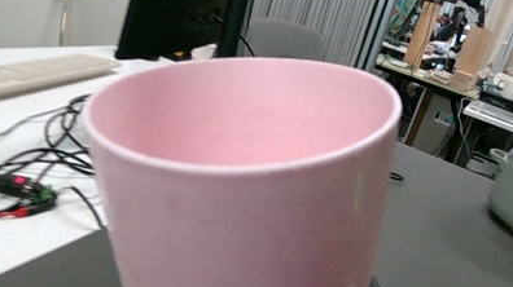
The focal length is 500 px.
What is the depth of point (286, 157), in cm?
14.5
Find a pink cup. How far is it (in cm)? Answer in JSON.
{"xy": [242, 168], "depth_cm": 7.8}
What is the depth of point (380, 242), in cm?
79.7
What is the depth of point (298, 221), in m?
0.083
